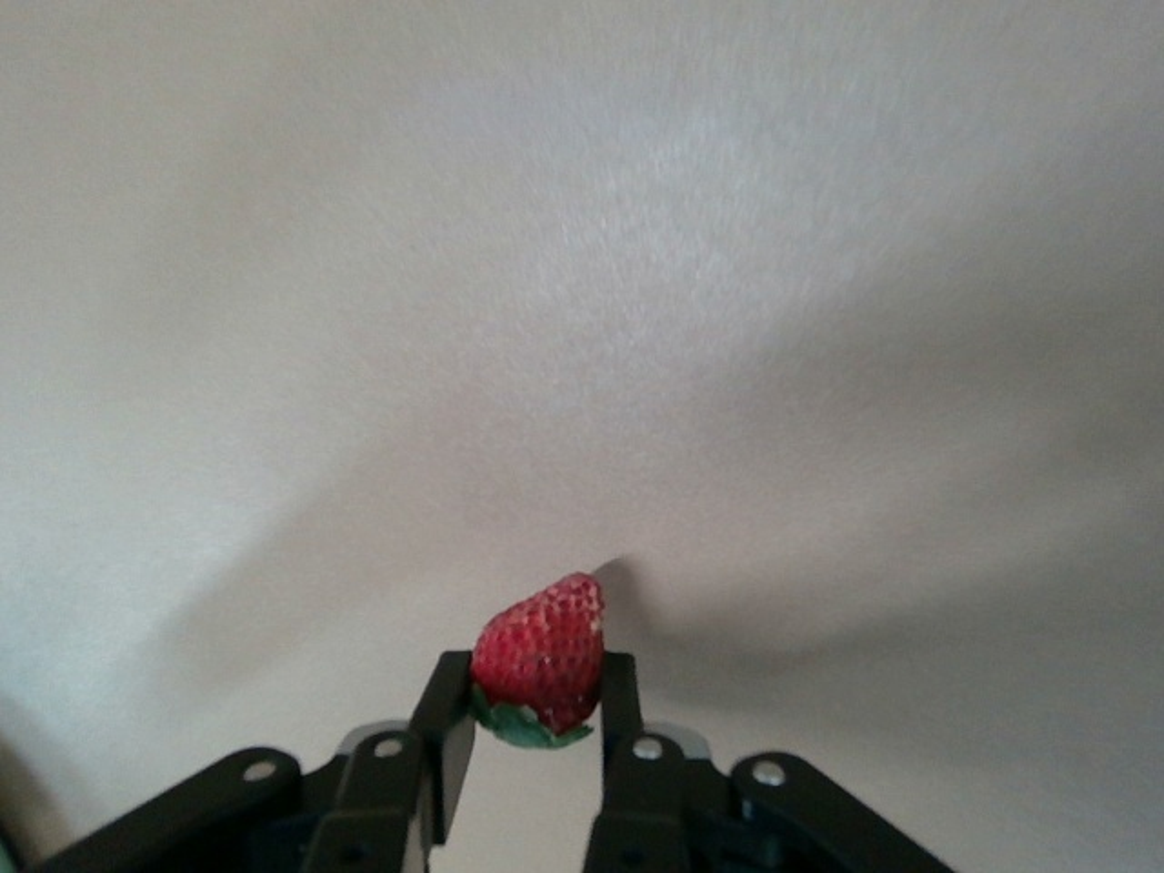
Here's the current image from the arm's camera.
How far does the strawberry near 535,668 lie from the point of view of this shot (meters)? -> It's roughly 0.142 m from the lens.
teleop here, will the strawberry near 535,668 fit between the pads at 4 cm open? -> Yes.
